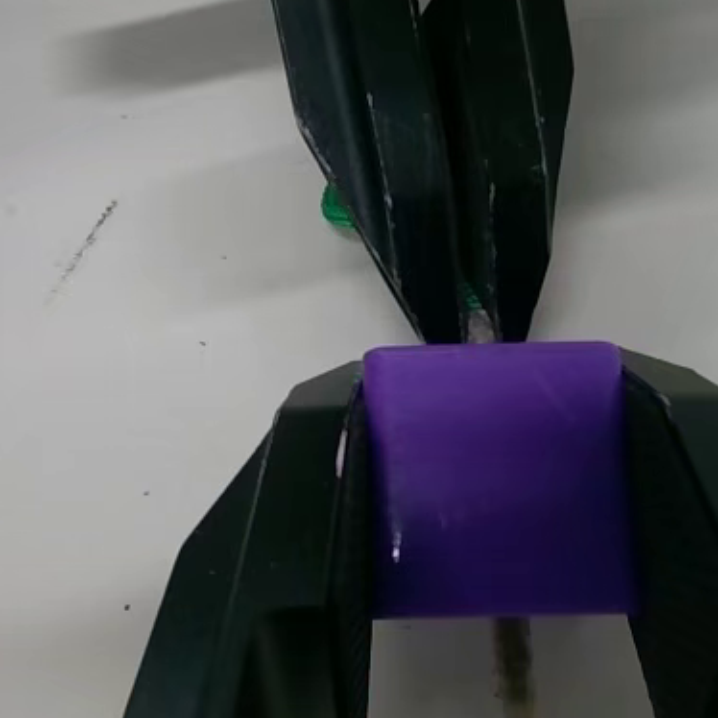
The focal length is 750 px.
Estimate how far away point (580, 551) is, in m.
0.077
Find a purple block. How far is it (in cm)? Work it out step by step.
Location: (498, 442)
Endpoints: (492, 347), (505, 615)
Size in the image = √((505 − 492)² + (615 − 347)²) = 268 px
Real size ≈ 2.8 cm
Distance from the camera = focal length × real size ÷ size in the image = 750 × 2.8 ÷ 268 = 7.8 cm
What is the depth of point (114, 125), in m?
0.133
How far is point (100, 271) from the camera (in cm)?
12.3
